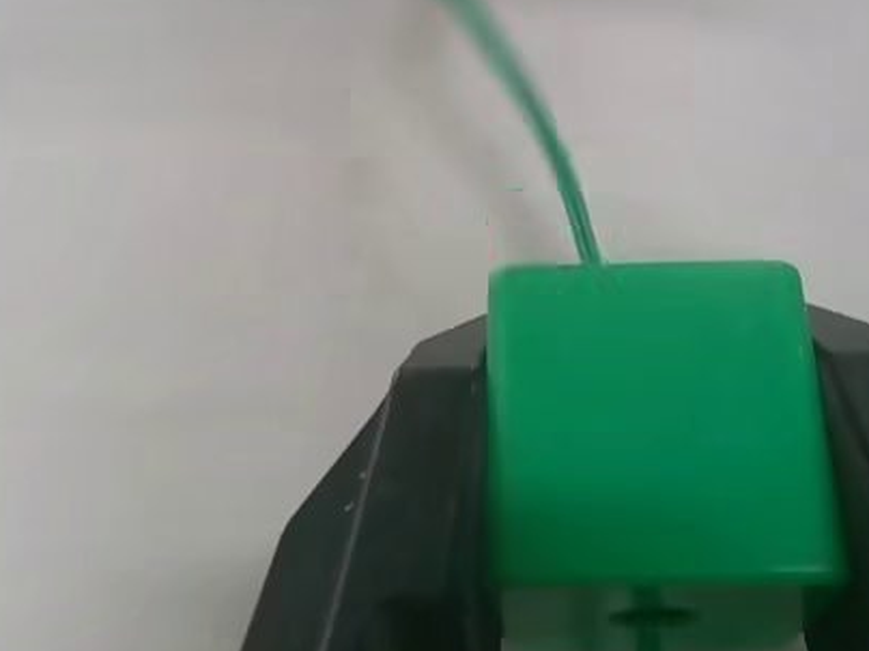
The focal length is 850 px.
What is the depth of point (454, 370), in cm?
7.5
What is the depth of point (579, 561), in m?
0.07
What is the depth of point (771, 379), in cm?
7.2
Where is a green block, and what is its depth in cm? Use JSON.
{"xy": [659, 452], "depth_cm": 7.0}
